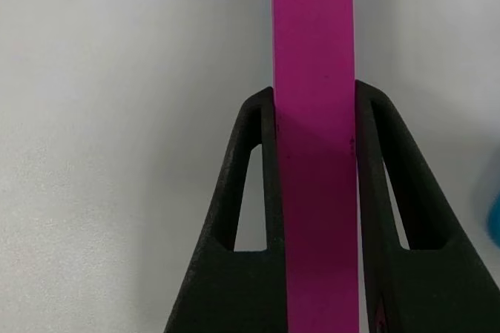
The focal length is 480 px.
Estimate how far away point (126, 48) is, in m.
0.137
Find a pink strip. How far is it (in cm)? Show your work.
Location: (313, 21)
Opposite edges: (275, 102), (354, 100)
Span in the image = √((354 - 275)² + (102 - 100)²) = 79 px
Actual span ≈ 2.0 cm
Depth = focal length · actual span / span in the image = 480 · 2.0 / 79 = 12.2 cm
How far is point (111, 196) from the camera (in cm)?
13.5
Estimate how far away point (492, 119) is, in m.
0.141
